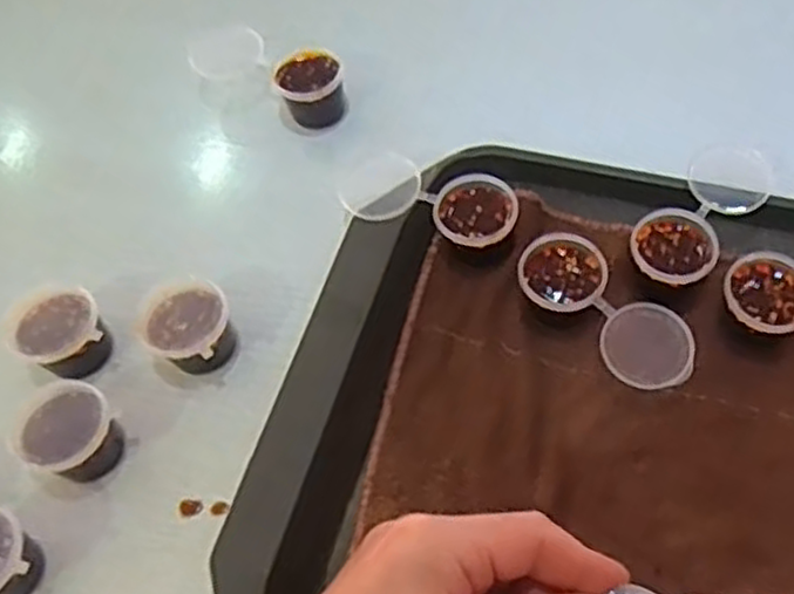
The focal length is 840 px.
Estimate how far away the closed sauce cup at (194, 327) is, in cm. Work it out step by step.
Endpoints: (139, 331), (236, 331)
True span ≈ 4.5 cm
Span in pixels = 236 - 139 = 97 px
Distance = focal length * true span / span in pixels = 840 * 4.5 / 97 = 39.0 cm
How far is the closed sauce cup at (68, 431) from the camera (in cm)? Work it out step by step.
Endpoints: (11, 438), (125, 438)
True span ≈ 5.0 cm
Span in pixels = 125 - 11 = 114 px
Distance = focal length * true span / span in pixels = 840 * 5.0 / 114 = 36.8 cm
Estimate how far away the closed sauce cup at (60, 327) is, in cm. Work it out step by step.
Endpoints: (8, 339), (112, 339)
True span ≈ 4.8 cm
Span in pixels = 112 - 8 = 104 px
Distance = focal length * true span / span in pixels = 840 * 4.8 / 104 = 38.8 cm
